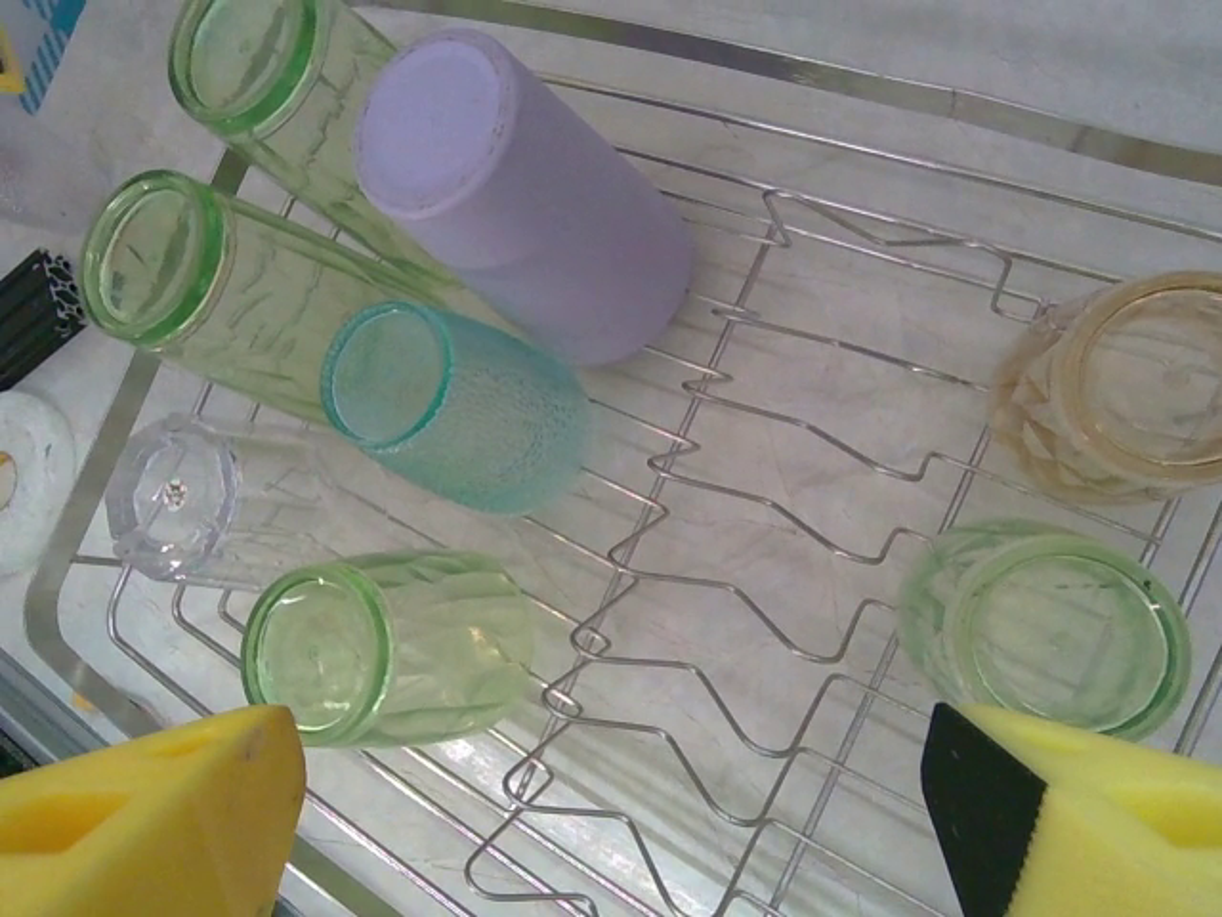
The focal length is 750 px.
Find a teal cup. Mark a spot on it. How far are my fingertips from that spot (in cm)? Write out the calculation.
Where the fingertips would meet: at (614, 744), depth ~ 9.3 cm
Teal cup: at (449, 402), depth ~ 24.9 cm
Ahead = object depth - fingertip depth = 24.9 - 9.3 = 15.6 cm
Right of the fingertips ~ -5.2 cm
Down from the fingertips ~ -5.5 cm
Distance = sqrt(ahead**2 + right**2 + down**2) = sqrt(15.6**2 + (-5.2)**2 + (-5.5)**2) = 17.3 cm
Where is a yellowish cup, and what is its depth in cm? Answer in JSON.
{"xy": [1127, 392], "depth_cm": 19.7}
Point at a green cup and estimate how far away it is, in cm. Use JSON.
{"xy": [1051, 631], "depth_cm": 19.7}
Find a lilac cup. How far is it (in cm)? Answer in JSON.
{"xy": [526, 191], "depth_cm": 22.4}
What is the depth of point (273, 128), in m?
0.246
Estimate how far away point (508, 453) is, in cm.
28.2
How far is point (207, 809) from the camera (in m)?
0.073
